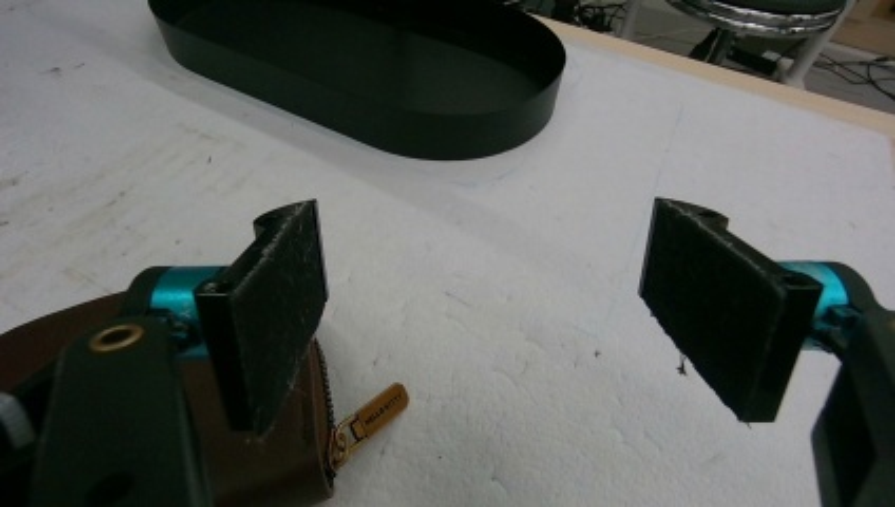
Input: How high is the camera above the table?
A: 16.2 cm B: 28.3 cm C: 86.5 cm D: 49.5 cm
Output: A
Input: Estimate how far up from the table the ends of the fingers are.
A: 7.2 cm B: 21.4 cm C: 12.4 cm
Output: A
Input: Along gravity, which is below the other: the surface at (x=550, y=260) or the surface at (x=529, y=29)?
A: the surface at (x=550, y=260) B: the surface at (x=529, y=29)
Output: A
